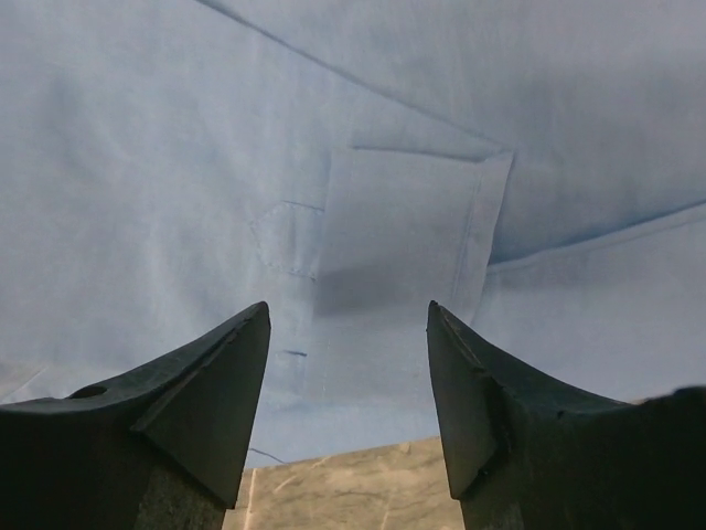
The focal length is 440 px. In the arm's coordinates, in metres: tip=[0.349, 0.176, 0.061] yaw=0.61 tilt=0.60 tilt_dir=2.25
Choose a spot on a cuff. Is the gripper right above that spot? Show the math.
Cuff: pixel (403, 236)
Spot straight below the gripper: (357, 272)
Gap right in the picture ≈ 0.021 m
Gap up in the picture ≈ 0.017 m
Picture right, in the arm's axes = (cos(yaw), sin(yaw)) = (cos(0.61), sin(0.61)) = (0.820, 0.573)
Picture up, in the arm's axes = (-sin(yaw), cos(yaw)) = (-0.573, 0.820)
Move = gap right × picture right + gap up × picture up = 0.021 × (0.820, 0.573) + 0.017 × (-0.573, 0.820) = (0.007, 0.026) m
Target = tip + move = (0.349, 0.176) + (0.007, 0.026) = (0.356, 0.202) m
Length of the move = √(0.007² + 0.026²) = 0.027 m
Lined up (within 0.02 m)? 0.027 ≥ 0.02, so no
